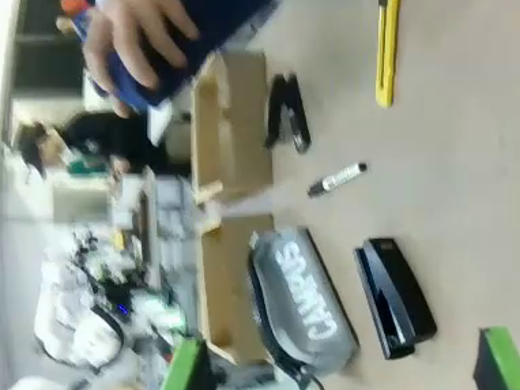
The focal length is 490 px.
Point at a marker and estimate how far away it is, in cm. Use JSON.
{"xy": [332, 182], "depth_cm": 59.0}
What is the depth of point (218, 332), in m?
0.91
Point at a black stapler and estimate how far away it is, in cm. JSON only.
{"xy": [404, 322], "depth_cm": 43.4}
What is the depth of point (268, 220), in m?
0.80
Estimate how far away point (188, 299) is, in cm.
250.6
